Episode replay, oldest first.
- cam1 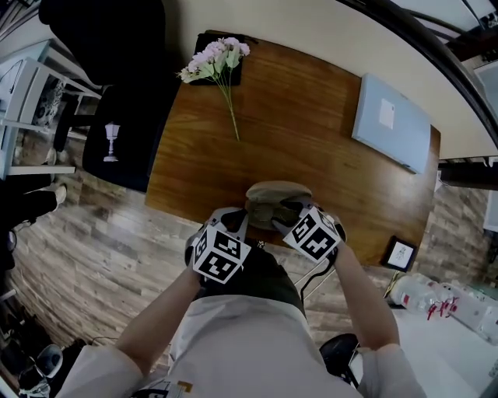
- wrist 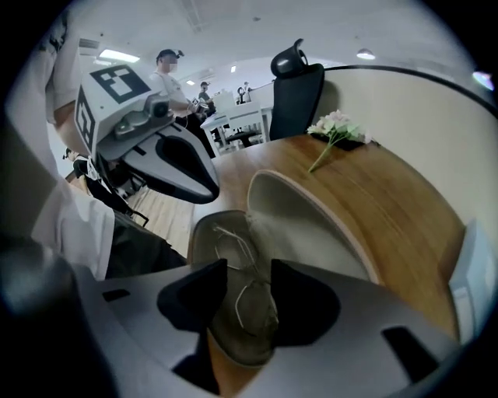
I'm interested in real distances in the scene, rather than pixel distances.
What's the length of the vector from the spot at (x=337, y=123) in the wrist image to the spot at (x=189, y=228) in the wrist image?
1.318 meters
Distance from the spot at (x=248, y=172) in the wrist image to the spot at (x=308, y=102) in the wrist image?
0.456 meters
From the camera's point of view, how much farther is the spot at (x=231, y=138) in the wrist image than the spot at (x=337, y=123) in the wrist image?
0.595 meters
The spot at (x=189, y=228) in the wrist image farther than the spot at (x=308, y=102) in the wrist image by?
0.711 meters
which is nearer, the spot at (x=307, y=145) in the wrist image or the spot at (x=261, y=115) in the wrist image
the spot at (x=307, y=145) in the wrist image
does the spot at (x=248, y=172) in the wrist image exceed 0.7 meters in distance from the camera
no
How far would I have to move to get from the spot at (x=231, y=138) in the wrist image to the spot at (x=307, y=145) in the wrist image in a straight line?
0.713 meters
